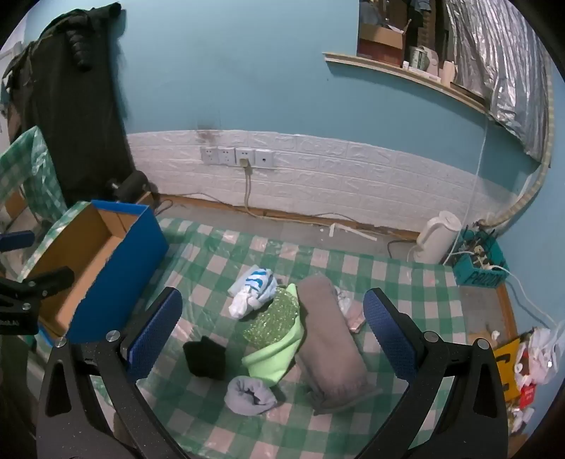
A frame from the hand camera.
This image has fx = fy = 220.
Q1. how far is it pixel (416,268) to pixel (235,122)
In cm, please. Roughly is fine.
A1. 79

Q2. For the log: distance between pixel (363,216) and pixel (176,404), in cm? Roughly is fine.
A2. 96

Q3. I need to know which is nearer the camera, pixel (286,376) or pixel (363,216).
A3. pixel (286,376)

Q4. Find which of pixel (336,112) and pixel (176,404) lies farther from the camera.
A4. pixel (336,112)

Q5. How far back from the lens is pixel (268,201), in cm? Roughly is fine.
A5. 101

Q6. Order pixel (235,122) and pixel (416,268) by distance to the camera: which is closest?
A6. pixel (416,268)

